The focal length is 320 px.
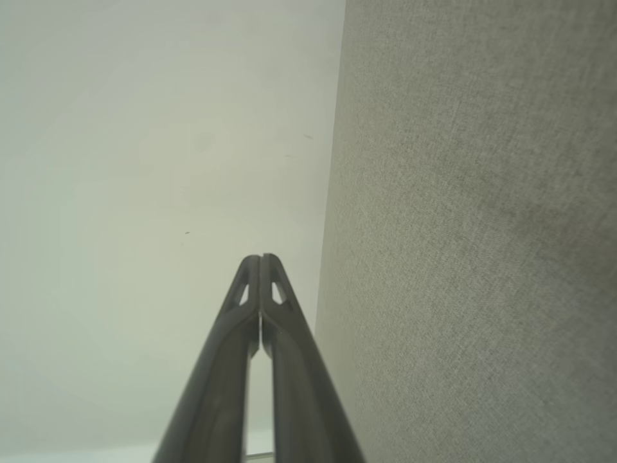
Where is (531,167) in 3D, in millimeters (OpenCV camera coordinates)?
(91, -26, 141)

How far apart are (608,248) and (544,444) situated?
8.3 centimetres

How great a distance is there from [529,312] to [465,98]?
11.2 cm

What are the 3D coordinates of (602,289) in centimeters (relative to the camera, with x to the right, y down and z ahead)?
(10.0, 2.0, 11.4)

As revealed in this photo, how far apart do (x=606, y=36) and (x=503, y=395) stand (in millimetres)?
146

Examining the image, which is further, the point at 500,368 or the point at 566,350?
the point at 500,368

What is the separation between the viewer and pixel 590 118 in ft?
0.39

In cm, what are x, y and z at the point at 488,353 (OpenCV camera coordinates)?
(8.9, 6.0, 16.1)

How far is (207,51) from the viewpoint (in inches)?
17.48

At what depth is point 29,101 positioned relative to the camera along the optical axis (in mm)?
407

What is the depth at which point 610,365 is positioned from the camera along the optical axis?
0.11 meters

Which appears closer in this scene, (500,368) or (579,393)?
(579,393)

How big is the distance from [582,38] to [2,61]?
0.59 meters

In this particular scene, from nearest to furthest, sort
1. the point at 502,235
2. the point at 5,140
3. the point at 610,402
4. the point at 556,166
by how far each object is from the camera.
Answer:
the point at 610,402 → the point at 556,166 → the point at 502,235 → the point at 5,140

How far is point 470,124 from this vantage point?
0.18 metres

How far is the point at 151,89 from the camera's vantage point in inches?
17.53

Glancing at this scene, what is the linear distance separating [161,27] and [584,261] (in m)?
0.51

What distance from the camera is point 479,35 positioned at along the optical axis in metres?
0.17

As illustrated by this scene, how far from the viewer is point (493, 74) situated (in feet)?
0.53

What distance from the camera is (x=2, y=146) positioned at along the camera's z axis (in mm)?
409

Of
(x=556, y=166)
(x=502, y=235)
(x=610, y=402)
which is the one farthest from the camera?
(x=502, y=235)

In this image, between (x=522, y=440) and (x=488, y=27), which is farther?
(x=488, y=27)

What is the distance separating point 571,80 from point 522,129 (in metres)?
0.02
